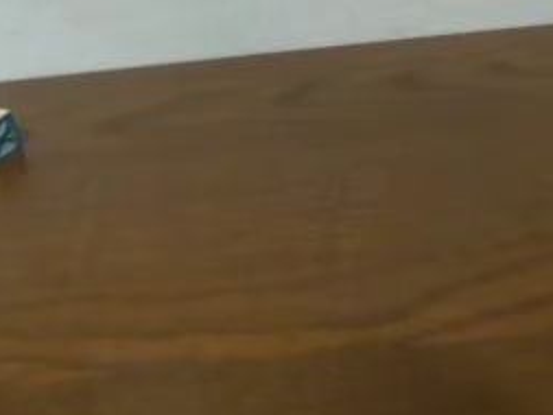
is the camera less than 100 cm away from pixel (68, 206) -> yes
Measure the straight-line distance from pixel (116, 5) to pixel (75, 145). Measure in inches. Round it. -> 6 in
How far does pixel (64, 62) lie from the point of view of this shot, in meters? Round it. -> 0.62 m
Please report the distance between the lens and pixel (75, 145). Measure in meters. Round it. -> 0.51 m
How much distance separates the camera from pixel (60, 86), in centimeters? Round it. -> 60 cm
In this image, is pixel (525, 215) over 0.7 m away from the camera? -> no
